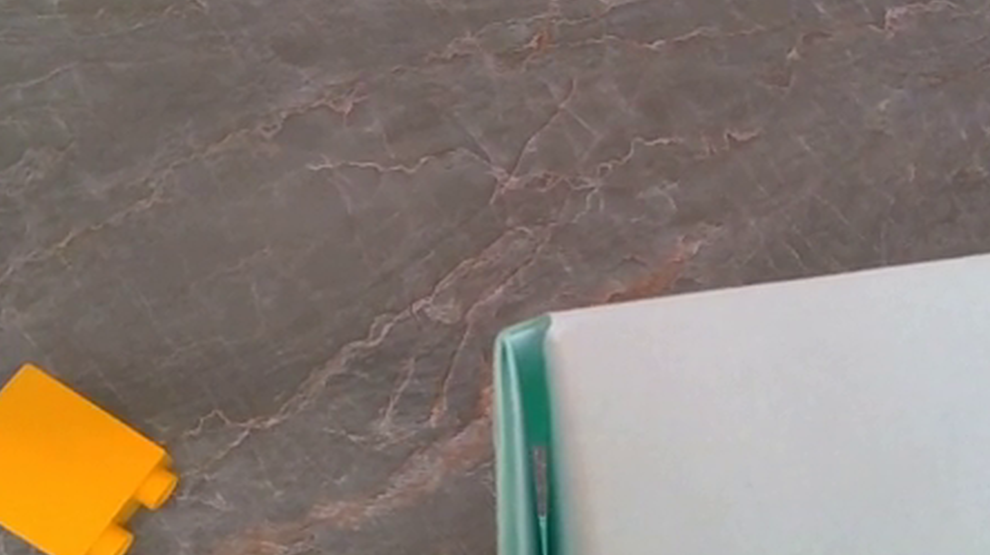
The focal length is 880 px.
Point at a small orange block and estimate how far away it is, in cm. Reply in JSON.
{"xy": [45, 464], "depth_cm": 19.7}
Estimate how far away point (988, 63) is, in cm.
34.4
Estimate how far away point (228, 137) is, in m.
0.249
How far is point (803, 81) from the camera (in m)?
0.314
